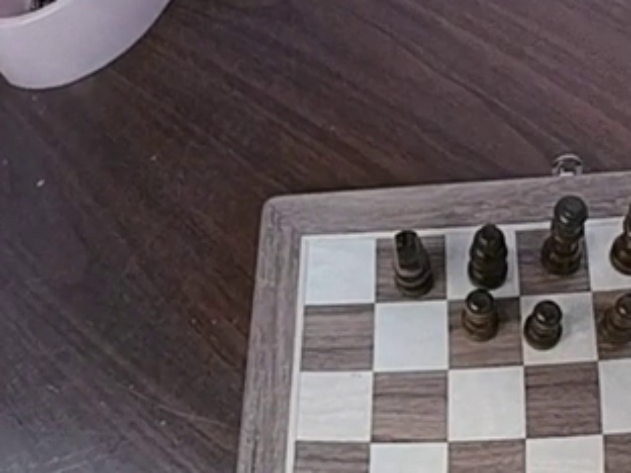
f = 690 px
Checking the spot at pixel <629, 160> against the spot at pixel <543, 433>, the farther from the camera turns out to be the spot at pixel <629, 160>.
Between the spot at pixel <330, 249> and the spot at pixel <290, 55>, the distance is 14.1 cm.
The estimated distance from the spot at pixel <629, 160> to the spot at pixel <543, 433> is 14.5 cm.
The scene depth at the spot at pixel <290, 55> is 39.0 cm.
